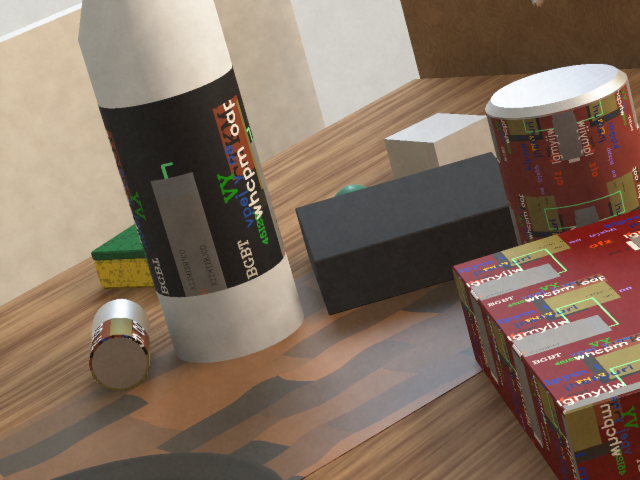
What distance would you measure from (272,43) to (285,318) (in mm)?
594

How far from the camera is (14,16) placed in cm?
378.5

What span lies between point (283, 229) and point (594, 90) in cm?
34.8

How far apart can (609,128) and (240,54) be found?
673 mm

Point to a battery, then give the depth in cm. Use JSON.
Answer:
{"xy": [120, 345], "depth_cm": 99.4}

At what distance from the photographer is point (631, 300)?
2.603ft

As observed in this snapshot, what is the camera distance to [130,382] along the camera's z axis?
100.0cm

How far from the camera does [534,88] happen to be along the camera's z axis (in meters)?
0.940

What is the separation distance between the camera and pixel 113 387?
1000mm

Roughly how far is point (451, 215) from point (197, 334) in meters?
0.158

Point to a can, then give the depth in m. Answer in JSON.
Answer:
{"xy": [566, 148], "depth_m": 0.908}

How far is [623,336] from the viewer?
2.490 ft

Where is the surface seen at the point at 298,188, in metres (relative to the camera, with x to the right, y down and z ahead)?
(-0.015, -0.036, 1.291)

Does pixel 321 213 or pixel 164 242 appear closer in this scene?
pixel 164 242

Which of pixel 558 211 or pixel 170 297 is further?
pixel 170 297

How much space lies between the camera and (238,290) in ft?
3.260

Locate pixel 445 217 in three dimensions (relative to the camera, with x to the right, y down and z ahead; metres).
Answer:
(0.071, -0.013, 1.030)

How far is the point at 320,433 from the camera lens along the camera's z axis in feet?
2.881
